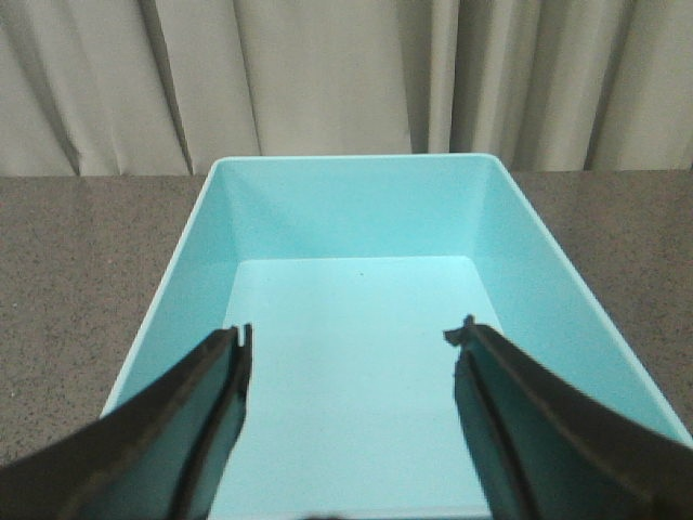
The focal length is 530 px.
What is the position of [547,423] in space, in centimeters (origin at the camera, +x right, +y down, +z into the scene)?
(3.0, 2.8, 7.9)

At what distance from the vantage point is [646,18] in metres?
0.61

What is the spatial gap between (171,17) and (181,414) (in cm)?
55.4

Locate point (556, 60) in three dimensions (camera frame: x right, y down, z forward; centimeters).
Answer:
(24.6, -20.7, 63.0)

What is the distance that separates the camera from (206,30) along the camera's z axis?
56.1cm

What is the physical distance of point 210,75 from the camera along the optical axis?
587 mm

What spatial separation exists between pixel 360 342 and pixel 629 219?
348 millimetres

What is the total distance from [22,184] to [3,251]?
0.16m

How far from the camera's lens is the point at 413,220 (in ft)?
1.58

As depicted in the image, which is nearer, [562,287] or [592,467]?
[592,467]

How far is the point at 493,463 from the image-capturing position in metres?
0.10

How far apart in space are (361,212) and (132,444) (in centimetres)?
41.1

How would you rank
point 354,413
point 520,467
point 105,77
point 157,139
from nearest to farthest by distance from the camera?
point 520,467
point 354,413
point 105,77
point 157,139

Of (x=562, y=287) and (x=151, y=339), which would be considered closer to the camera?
(x=151, y=339)

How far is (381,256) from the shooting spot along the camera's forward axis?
19.72 inches

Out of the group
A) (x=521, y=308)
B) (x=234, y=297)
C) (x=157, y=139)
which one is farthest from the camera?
(x=157, y=139)

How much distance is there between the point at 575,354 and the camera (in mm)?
297

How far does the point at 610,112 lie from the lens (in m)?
0.67

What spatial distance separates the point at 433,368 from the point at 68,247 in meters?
0.38

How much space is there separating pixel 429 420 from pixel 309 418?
0.254ft

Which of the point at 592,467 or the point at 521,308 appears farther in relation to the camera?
the point at 521,308

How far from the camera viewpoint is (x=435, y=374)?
377 mm

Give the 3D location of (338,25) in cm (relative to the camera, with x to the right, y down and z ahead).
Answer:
(-1.0, -22.8, 57.8)
